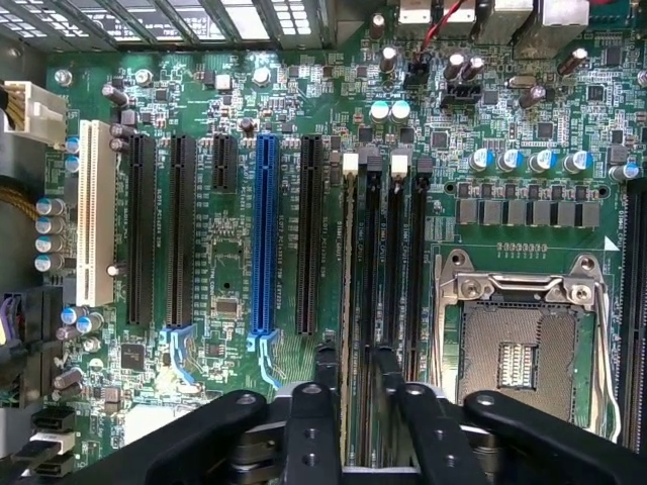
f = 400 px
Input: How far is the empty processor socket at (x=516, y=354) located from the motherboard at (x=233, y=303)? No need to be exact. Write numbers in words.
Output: thirteen centimetres
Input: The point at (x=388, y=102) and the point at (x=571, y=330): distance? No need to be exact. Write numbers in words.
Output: thirteen centimetres
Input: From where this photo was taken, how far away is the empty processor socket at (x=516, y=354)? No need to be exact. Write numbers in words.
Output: eighteen centimetres
